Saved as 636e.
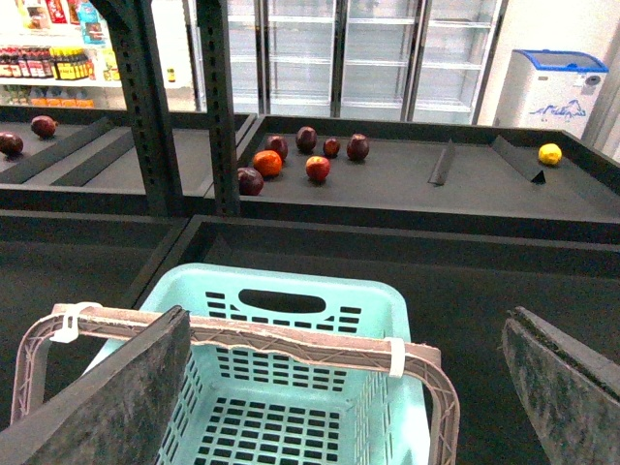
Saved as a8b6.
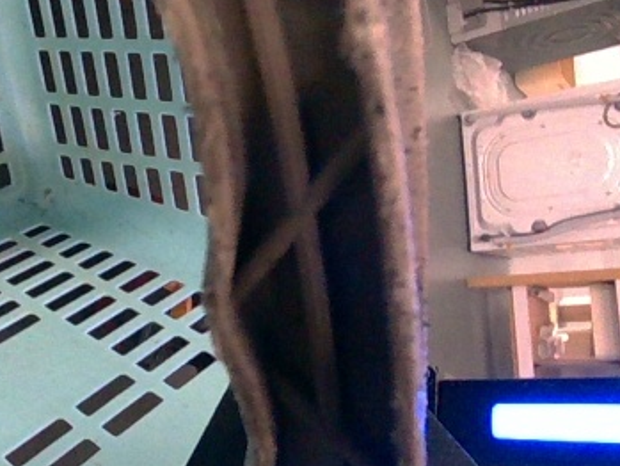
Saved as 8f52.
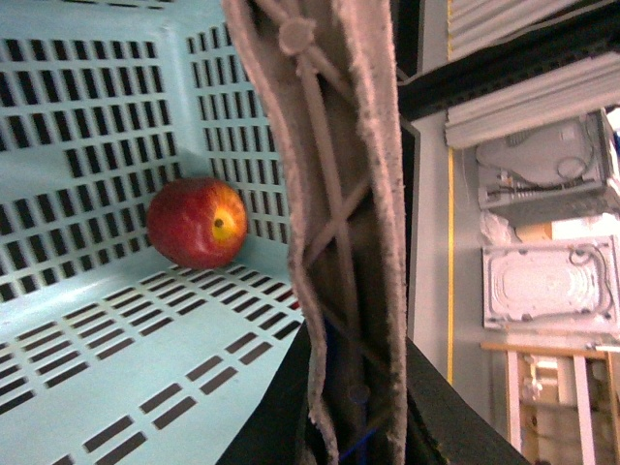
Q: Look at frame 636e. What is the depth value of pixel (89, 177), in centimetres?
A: approx. 119.9 cm
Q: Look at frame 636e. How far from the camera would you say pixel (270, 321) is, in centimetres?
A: approx. 48.1 cm
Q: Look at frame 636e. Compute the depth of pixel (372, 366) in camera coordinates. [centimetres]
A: approx. 25.0 cm
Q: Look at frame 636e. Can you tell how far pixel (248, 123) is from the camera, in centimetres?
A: approx. 143.5 cm
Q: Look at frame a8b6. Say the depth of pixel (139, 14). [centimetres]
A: approx. 28.3 cm
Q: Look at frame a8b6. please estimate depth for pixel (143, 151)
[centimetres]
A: approx. 31.2 cm
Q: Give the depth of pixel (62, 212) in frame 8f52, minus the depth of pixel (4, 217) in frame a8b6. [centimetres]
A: -6.6 cm
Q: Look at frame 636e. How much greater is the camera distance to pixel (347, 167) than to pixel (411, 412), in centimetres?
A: approx. 102.4 cm
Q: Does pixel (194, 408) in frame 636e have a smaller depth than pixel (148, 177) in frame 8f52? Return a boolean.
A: false
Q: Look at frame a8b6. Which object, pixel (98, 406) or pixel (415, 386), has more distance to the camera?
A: pixel (98, 406)
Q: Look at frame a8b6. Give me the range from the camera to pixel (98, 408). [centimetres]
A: approx. 24.6 cm
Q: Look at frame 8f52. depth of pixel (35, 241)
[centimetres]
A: approx. 27.0 cm
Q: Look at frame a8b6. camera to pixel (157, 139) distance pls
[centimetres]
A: approx. 30.3 cm
